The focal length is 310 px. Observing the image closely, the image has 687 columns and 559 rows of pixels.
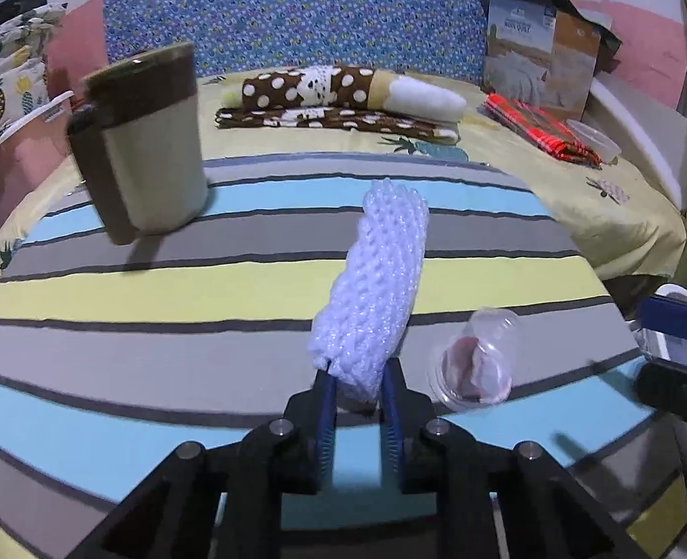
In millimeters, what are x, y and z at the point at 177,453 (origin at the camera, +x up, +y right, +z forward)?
(-44, -44, 62)

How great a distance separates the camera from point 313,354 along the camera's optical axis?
0.108 metres

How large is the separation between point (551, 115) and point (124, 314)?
1211 millimetres

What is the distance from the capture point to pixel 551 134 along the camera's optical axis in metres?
0.598

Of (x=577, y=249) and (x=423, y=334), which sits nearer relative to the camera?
(x=423, y=334)

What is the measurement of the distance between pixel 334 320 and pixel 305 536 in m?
0.087

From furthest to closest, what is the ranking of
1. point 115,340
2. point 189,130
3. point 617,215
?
point 617,215, point 189,130, point 115,340

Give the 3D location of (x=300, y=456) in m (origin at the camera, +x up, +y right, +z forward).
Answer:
(-0.046, -0.012, 0.070)

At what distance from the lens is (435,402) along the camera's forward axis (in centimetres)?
12.8

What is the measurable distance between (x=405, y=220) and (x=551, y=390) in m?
0.121

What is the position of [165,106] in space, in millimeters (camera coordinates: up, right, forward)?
(108, -112, 146)

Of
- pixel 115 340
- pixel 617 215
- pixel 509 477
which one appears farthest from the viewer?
pixel 617 215

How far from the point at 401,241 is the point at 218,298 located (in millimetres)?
105

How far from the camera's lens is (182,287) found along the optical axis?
17.0 centimetres

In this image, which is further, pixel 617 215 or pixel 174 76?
pixel 617 215

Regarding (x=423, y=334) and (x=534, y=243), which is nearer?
(x=423, y=334)

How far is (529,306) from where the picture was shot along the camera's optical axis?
16.9cm

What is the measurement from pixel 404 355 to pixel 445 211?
0.139 m

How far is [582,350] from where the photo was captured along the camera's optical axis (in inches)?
5.74

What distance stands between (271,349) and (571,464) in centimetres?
16.4

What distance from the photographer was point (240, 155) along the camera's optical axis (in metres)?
0.445

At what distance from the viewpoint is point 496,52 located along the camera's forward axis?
34.63 inches

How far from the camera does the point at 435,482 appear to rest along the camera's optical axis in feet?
0.205
